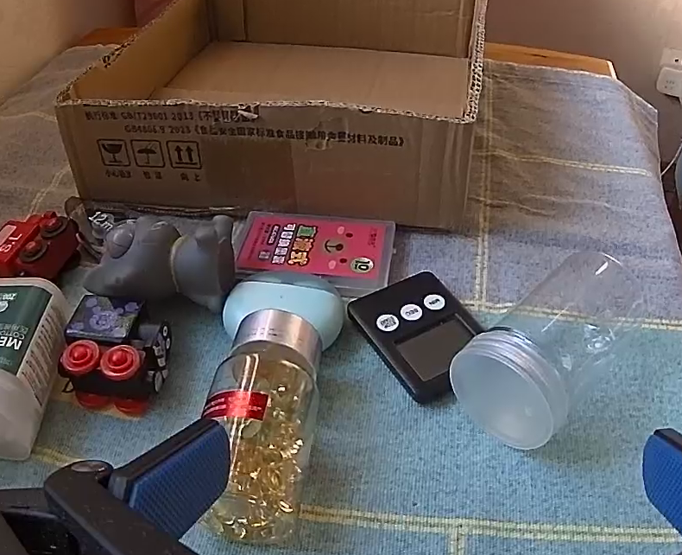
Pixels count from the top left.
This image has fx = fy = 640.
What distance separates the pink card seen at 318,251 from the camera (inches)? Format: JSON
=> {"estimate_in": 14.0}
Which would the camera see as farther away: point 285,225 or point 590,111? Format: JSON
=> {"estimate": "point 590,111"}
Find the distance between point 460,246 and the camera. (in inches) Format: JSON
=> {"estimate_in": 14.6}
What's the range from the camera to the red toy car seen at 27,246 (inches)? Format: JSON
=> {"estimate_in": 13.3}
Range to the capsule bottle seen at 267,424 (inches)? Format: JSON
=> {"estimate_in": 9.5}
